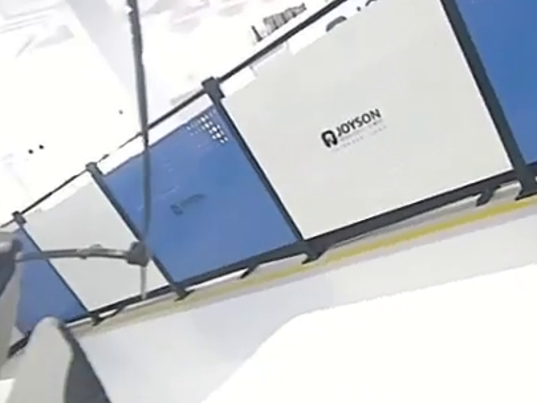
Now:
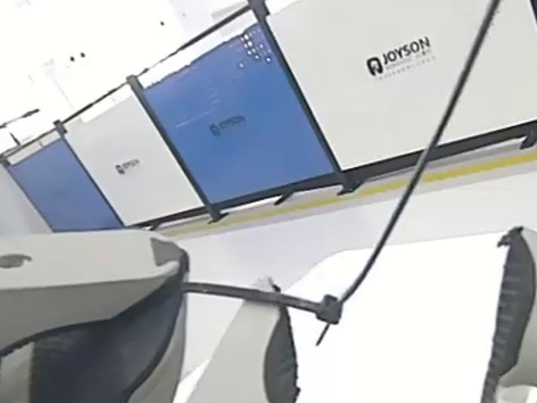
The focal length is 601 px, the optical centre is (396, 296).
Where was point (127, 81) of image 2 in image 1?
[87, 168]
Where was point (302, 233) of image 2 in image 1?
[269, 302]
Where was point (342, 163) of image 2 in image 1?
[305, 233]
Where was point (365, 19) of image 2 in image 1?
[317, 95]
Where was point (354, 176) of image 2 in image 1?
[317, 244]
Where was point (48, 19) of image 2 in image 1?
[6, 114]
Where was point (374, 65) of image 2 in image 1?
[329, 138]
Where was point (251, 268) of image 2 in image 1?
[219, 343]
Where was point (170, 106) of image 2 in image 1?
[130, 190]
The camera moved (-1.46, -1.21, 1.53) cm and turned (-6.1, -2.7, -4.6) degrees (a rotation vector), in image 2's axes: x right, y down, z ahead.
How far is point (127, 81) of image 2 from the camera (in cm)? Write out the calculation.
Same point in image 1: (87, 168)
Lens distortion: too large to triangulate
Estimated depth ≈ 354.3 cm
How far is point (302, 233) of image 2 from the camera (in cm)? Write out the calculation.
Same point in image 1: (269, 302)
Lens distortion: small
Corrected for the turn = (269, 302) rotated by (6.1, 2.7, 4.6) degrees = (300, 229)
Parallax in y = 229 - 233 = -4 px, too small to triangulate
Estimated depth ≈ 292.8 cm
